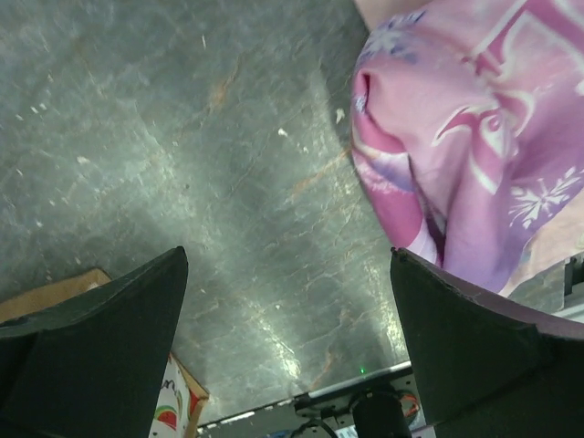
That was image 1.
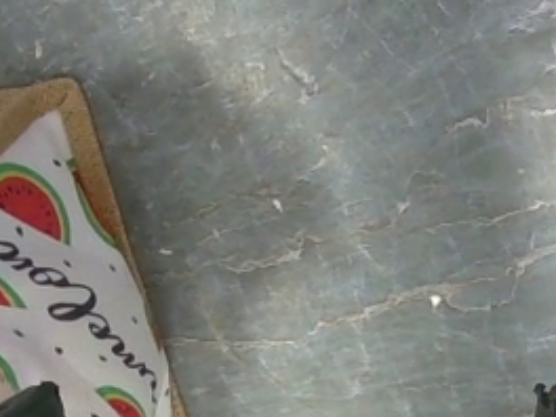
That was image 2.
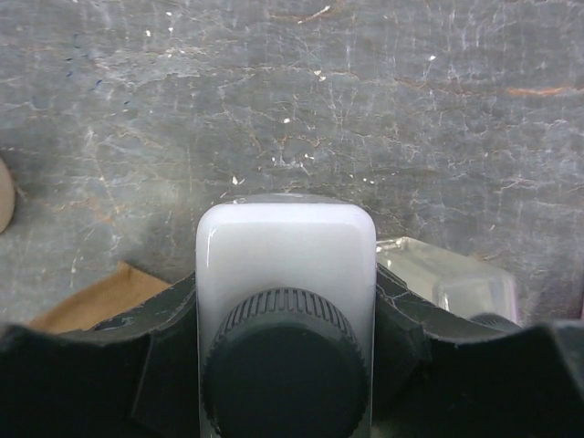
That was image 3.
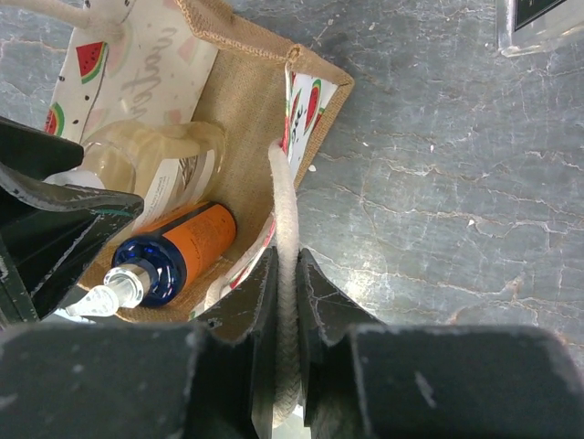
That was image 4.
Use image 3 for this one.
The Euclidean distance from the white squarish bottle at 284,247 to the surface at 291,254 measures 0.002 metres.
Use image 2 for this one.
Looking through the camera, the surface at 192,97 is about 0.347 metres away.
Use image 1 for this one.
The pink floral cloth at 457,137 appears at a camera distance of 0.229 metres.
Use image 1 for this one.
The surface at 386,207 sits 0.260 metres from the camera.
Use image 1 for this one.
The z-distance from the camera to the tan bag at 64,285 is 0.329 metres.
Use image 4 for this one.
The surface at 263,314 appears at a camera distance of 0.082 metres.
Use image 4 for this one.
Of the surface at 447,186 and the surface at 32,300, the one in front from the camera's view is the surface at 32,300.
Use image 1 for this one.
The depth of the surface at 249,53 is 0.255 metres.
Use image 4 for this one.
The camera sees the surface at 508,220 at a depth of 0.324 metres.
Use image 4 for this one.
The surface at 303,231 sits 0.366 metres from the camera.
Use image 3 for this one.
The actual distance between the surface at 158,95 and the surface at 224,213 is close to 0.291 metres.
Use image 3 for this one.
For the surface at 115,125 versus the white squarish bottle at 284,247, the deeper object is the surface at 115,125.
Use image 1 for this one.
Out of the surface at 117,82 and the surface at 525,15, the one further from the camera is the surface at 117,82.
